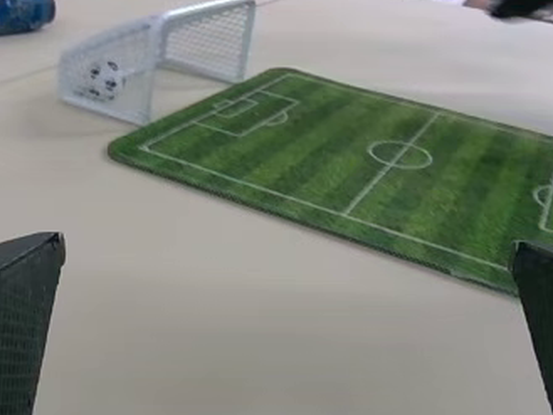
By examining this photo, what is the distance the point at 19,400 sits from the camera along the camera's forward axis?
7.9 centimetres

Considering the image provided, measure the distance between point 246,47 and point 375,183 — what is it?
155mm

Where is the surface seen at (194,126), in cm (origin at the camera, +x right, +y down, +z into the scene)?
(-4.3, -4.2, 34.2)

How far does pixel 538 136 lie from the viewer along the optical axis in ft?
1.281

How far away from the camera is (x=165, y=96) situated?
0.381 metres

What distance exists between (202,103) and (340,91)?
0.097 metres

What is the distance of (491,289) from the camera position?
239 mm

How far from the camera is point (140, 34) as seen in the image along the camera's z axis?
32.0 cm

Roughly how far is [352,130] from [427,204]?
8.7 centimetres

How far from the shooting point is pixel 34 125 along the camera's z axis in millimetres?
326

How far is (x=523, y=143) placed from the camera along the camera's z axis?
37.6 cm

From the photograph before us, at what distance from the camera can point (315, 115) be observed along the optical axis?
38.1 cm

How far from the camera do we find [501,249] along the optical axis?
264mm

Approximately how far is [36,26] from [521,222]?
365 mm

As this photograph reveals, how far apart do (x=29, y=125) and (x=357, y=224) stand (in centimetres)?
17.3

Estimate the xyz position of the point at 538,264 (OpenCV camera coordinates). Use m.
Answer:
(0.037, 0.008, 0.097)

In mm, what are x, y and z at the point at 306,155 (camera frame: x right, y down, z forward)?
(14, -25, 325)

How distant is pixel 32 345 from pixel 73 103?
29.1cm
